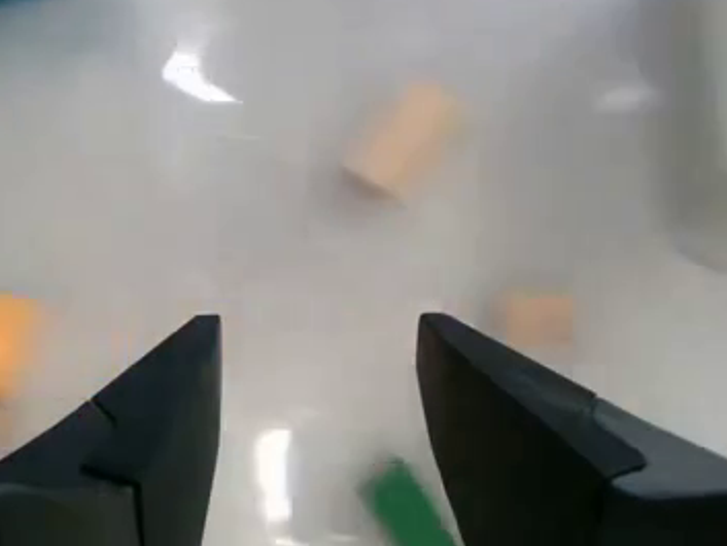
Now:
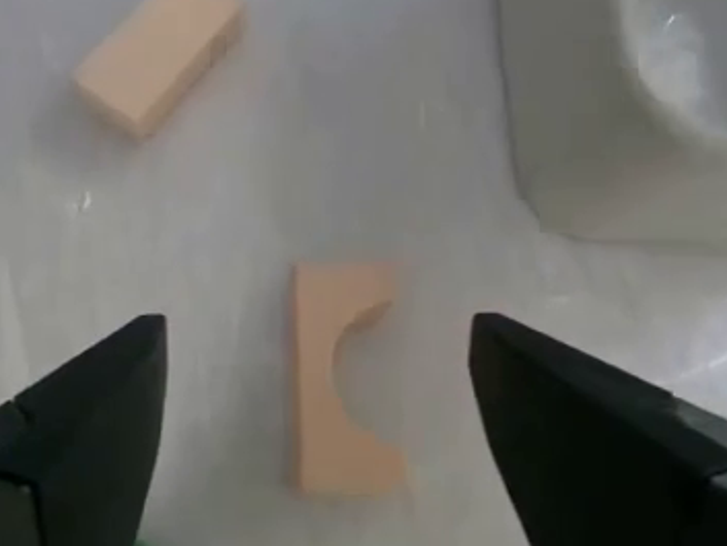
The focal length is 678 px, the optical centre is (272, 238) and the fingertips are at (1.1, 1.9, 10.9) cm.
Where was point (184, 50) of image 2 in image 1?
[417, 139]
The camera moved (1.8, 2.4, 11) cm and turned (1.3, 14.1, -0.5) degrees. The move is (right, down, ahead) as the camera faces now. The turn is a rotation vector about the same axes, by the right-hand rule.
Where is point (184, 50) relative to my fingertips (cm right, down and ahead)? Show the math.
Same point in image 1: (417, 139)
Lens distortion: small
With the camera's turn undone = (417, 139) rotated by (-1.3, -14.1, 0.5) degrees = (249, 157)
Parallax in y = 157 - 50 = 107 px
Pixels from centre = 157 - 238 = -81 px
Depth = (focal length × move down - pixels from centre × move ahead) / parallax = (678 × 2.4 - (-81) × 11) / 107 = (1627.2 - (-891)) / 107 = 2518.2 / 107 = 23.5 cm
Right of the camera = (x - centre x) × depth / focal length = (184 - 272) × 23.5 / 678 = -3.1 cm
Down from the camera = (y - centre y) × depth / focal length = (50 - 238) × 23.5 / 678 = -6.5 cm
From the fingertips = (right, down, depth) - fingertips = (-3.1, -6.5, 23.5) - (1.1, 1.9, 10.9) = (-4.2, -8.4, 12.6) cm
Between the fingers? no
